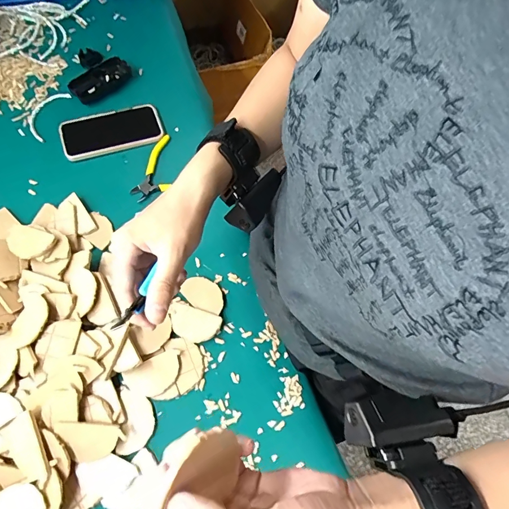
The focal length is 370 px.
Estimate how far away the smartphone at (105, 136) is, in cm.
62.1
